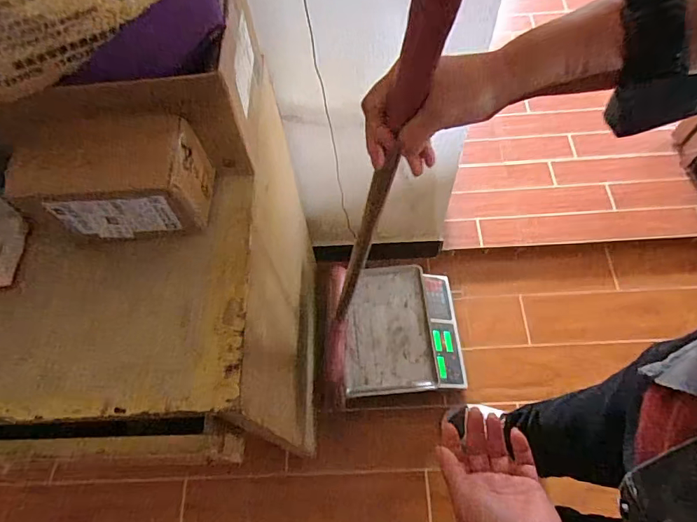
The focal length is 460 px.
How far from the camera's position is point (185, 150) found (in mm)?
520

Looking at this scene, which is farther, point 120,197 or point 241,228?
point 241,228

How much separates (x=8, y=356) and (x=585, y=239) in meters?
1.417

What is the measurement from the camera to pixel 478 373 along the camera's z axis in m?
1.234

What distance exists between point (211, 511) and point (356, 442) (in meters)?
0.376

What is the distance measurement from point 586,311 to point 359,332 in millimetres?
672

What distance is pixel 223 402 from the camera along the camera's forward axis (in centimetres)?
48.7

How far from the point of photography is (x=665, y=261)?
1.356 m

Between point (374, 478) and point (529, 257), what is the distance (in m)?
0.775

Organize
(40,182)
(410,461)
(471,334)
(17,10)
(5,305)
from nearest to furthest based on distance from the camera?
1. (17,10)
2. (40,182)
3. (5,305)
4. (410,461)
5. (471,334)

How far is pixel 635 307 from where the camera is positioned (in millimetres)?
1327

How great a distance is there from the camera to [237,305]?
536mm

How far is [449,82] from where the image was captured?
1.134 feet

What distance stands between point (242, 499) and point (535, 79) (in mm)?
1087

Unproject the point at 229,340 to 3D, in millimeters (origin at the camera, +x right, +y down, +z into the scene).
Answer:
(-135, 90, 520)

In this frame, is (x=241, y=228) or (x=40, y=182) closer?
(x=40, y=182)

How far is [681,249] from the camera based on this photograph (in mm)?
1358

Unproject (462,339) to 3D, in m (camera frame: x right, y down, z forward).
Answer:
(0.315, 0.217, 1.268)

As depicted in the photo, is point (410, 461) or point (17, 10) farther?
point (410, 461)

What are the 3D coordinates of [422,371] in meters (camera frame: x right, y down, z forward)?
(0.187, 0.279, 1.158)

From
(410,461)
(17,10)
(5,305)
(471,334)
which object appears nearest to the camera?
(17,10)

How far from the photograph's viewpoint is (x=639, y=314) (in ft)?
4.324

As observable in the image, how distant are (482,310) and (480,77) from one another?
1.043 meters
